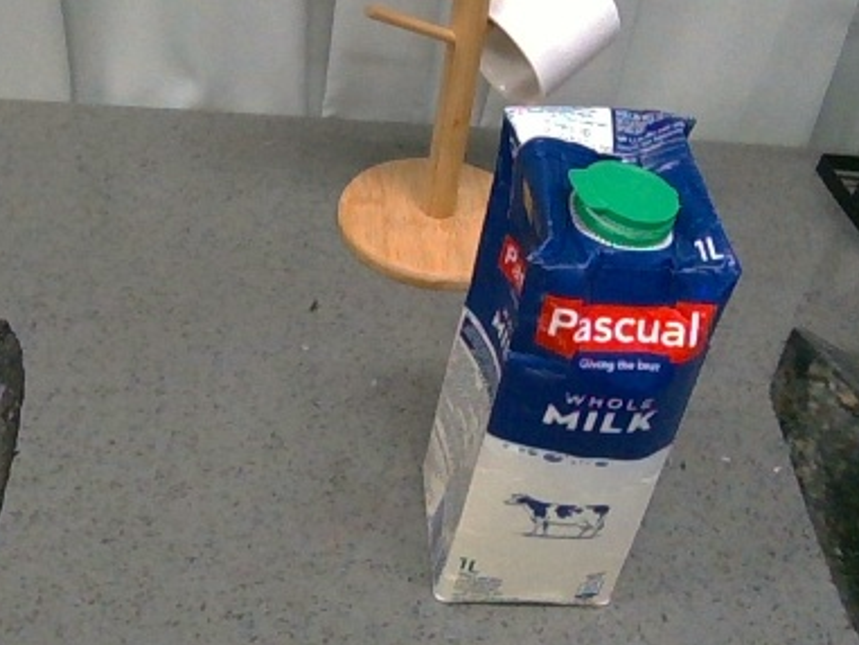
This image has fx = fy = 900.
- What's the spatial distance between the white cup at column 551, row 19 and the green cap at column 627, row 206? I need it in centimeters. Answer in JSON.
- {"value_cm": 26.1}
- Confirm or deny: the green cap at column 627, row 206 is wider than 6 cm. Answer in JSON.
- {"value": false}
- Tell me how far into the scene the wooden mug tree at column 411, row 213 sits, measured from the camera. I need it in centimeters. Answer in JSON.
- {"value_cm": 58.8}
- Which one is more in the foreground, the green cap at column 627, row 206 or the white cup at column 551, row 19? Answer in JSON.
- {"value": "green cap"}
